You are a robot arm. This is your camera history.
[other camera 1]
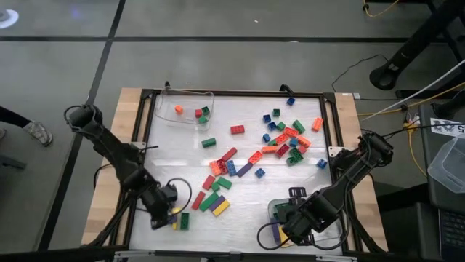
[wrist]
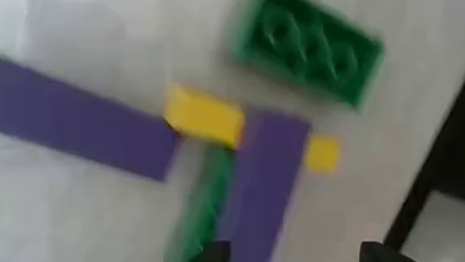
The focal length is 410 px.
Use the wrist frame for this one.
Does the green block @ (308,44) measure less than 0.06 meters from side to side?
Yes

